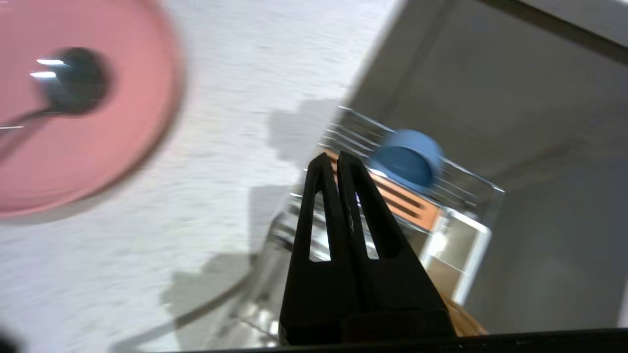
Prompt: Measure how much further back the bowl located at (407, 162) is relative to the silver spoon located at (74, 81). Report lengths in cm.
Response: Approx. 28.0 centimetres.

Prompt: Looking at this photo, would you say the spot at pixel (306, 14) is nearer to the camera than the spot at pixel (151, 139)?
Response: No.

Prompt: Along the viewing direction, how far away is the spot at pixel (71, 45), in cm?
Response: Approx. 25.9 centimetres.

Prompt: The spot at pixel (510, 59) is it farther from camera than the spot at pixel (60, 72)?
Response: Yes.

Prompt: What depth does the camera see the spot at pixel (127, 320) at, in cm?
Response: Approx. 20.8 centimetres.

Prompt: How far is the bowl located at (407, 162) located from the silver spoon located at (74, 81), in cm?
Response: Approx. 43.4 centimetres.

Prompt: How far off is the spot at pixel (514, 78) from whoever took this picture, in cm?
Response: Approx. 43.9 centimetres.

